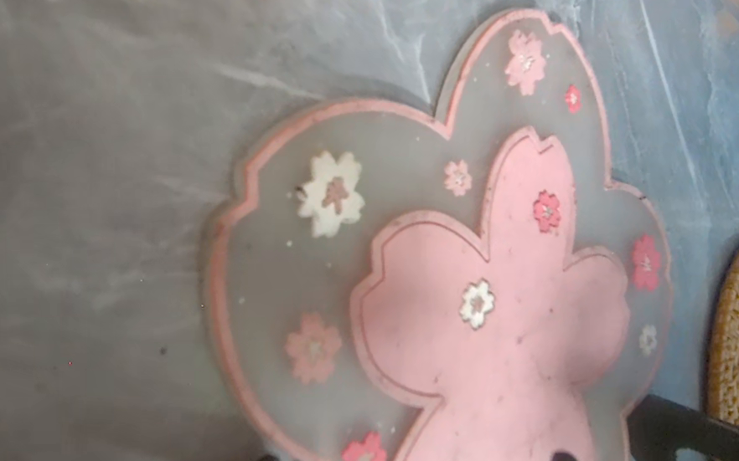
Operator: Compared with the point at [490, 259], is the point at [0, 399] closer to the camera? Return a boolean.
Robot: True
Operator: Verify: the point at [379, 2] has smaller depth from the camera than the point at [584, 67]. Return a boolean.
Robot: True
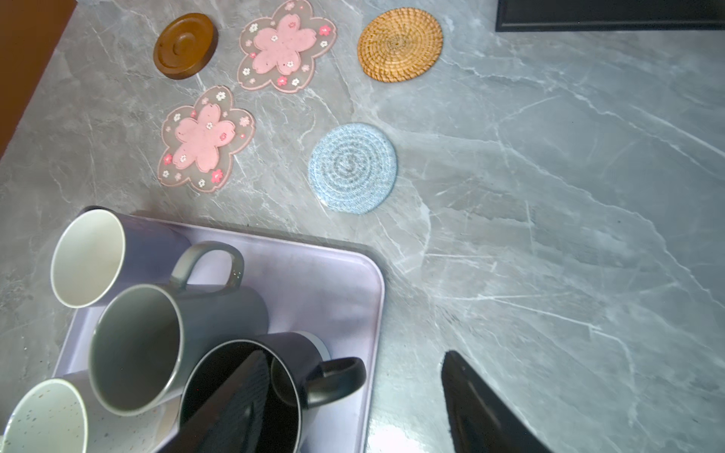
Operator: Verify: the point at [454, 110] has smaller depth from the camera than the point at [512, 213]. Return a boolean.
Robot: False
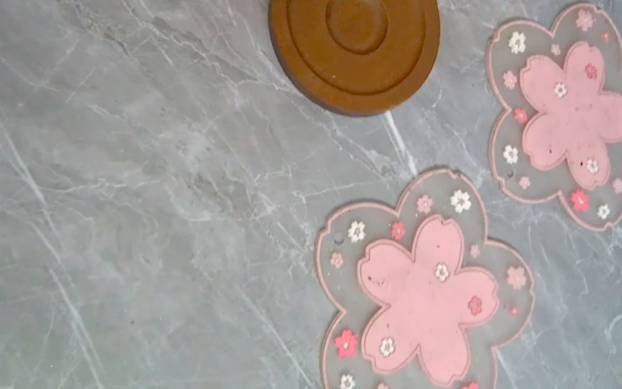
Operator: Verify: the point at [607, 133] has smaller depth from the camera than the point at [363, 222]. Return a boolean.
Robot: False
